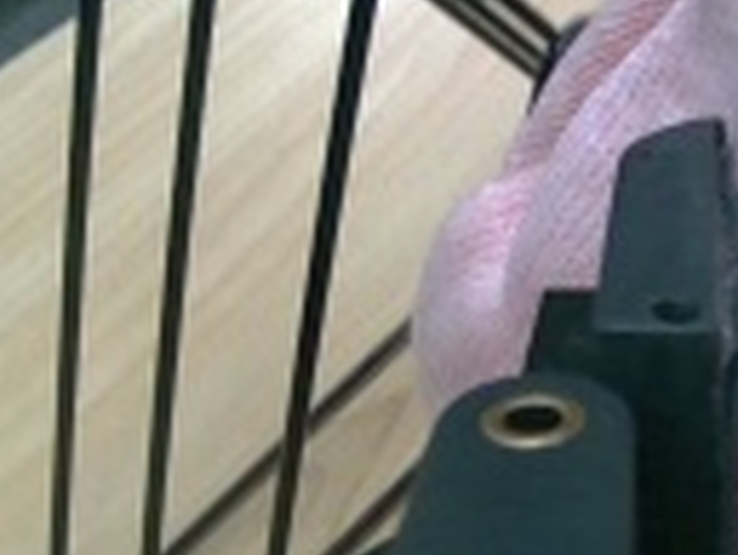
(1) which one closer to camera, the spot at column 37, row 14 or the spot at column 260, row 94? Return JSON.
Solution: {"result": "spot at column 260, row 94"}
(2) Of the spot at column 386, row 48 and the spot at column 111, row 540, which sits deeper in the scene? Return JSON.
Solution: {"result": "spot at column 386, row 48"}
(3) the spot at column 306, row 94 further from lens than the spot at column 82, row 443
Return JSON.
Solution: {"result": true}
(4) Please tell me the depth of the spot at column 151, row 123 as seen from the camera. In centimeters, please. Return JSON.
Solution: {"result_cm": 40.6}
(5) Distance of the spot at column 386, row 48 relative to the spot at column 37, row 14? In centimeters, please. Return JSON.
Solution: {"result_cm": 103.8}
